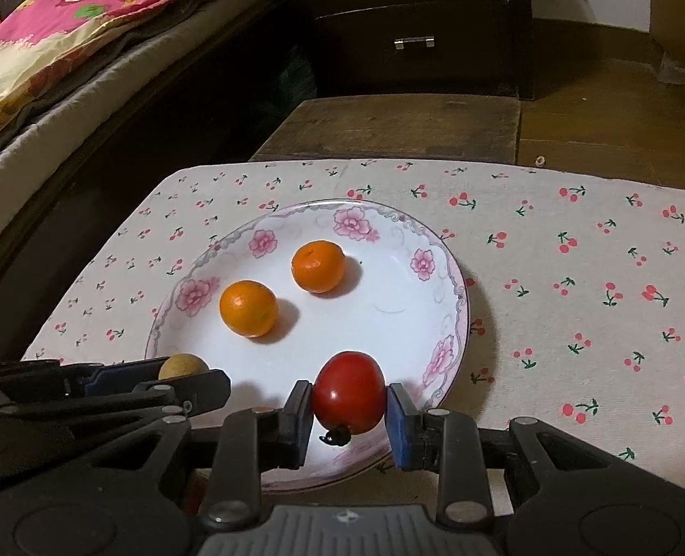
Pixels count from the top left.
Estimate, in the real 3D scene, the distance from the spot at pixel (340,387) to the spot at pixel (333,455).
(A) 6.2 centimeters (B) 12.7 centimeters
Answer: (A) 6.2 centimeters
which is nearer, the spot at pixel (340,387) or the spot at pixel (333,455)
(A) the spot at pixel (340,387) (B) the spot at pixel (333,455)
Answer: (A) the spot at pixel (340,387)
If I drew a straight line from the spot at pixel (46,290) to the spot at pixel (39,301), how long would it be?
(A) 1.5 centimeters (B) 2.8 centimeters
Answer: (A) 1.5 centimeters
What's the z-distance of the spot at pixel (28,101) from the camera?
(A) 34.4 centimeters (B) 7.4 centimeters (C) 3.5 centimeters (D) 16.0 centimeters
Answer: (A) 34.4 centimeters
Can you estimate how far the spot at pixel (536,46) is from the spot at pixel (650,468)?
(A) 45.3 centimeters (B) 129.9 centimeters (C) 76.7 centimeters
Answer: (B) 129.9 centimeters
